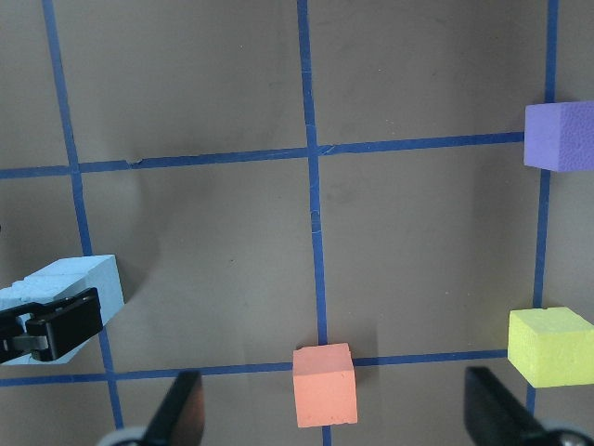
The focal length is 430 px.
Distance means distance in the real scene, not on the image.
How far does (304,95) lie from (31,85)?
0.271 metres

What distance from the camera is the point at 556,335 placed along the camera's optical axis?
0.413 metres

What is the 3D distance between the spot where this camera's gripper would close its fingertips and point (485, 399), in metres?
0.055

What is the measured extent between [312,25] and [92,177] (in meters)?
0.268

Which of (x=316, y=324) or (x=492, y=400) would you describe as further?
(x=316, y=324)

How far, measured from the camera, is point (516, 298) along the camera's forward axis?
1.541ft

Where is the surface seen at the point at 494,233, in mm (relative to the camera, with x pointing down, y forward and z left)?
(11, 454, -205)

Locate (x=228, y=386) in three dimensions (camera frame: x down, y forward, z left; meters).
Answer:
(0.187, 0.496, 0.081)

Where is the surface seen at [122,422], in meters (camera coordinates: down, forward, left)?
(0.235, 0.507, 0.207)

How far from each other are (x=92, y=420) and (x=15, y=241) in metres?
0.227

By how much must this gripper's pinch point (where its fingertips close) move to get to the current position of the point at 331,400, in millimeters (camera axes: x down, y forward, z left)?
(118, 270, -21)

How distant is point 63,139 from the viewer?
0.436m

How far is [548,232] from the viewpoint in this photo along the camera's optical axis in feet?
1.487

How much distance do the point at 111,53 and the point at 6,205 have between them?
19.6cm

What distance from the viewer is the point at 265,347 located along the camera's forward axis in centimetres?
48.5

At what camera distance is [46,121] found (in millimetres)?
432

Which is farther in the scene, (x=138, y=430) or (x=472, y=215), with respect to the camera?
(x=138, y=430)

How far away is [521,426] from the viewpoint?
11.0 cm

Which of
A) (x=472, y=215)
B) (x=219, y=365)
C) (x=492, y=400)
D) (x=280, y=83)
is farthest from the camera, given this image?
(x=219, y=365)

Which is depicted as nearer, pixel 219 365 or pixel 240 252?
pixel 240 252

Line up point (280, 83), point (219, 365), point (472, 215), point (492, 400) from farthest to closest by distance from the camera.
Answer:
1. point (219, 365)
2. point (472, 215)
3. point (280, 83)
4. point (492, 400)

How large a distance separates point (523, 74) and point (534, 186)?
0.365 ft

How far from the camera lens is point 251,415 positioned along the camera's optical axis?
1.652 feet

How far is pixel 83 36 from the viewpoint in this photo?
41.4cm

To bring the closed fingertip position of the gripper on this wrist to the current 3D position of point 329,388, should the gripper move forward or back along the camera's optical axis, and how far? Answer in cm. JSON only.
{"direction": "forward", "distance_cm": 26.7}

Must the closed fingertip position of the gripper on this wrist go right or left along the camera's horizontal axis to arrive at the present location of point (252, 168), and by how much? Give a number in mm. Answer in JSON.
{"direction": "left", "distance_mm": 59}

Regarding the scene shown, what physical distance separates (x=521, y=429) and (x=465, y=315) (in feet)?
1.278
